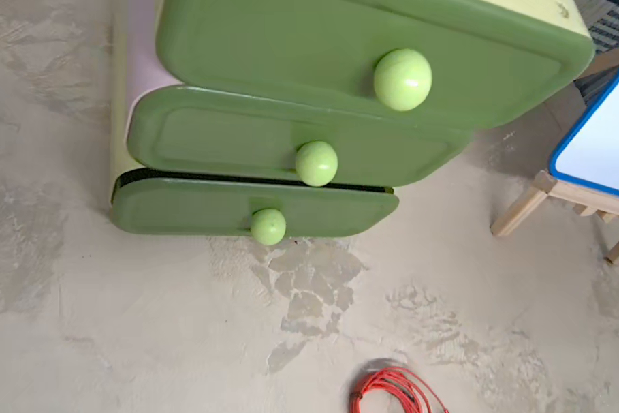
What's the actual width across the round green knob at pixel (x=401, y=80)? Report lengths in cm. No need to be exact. Maybe 2cm.
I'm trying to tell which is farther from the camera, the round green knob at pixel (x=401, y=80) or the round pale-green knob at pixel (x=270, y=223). I think the round pale-green knob.
